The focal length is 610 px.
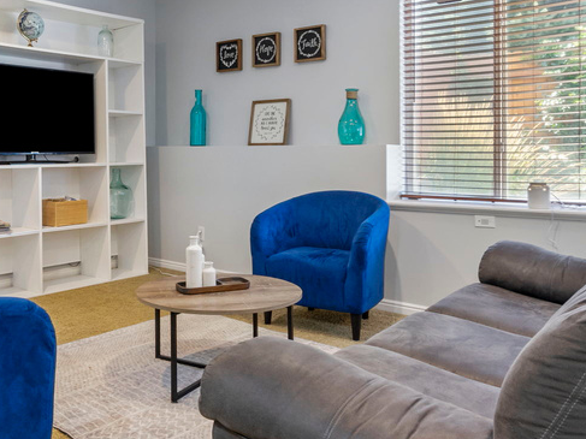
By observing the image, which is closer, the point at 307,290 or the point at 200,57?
the point at 307,290

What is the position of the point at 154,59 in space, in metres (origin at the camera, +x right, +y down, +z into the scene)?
(-1.30, -1.49, 5.49)

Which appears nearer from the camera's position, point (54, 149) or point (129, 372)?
point (129, 372)

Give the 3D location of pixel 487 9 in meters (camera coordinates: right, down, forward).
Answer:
(1.20, -1.32, 3.92)

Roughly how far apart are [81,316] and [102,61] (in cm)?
203

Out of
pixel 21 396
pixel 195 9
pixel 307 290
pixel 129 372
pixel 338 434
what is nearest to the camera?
pixel 338 434

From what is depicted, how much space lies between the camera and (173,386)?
2599 millimetres

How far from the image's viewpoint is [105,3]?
5.00 m

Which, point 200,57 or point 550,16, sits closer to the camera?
point 550,16

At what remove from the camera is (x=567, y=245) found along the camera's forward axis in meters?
3.65

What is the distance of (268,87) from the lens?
482cm

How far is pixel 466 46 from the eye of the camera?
4.02m

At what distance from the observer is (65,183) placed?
479 centimetres

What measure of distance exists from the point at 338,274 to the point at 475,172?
47.7 inches

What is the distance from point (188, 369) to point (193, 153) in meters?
2.44

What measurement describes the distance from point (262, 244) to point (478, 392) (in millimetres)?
2233

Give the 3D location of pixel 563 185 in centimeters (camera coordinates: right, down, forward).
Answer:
(153, -21, 380)

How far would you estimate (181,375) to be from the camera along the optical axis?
2879 mm

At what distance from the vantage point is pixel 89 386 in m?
2.73

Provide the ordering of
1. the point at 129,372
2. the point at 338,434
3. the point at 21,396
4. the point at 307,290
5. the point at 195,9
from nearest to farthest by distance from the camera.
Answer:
1. the point at 338,434
2. the point at 21,396
3. the point at 129,372
4. the point at 307,290
5. the point at 195,9

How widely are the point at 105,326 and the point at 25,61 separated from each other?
2.15 metres

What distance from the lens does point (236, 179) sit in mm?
4781

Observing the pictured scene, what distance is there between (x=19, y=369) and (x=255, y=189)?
318 cm
